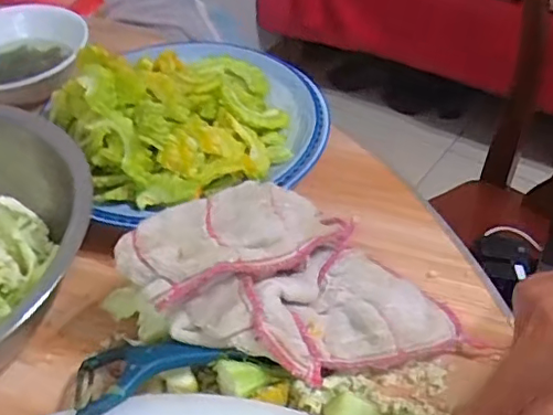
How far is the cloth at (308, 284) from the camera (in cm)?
39.4
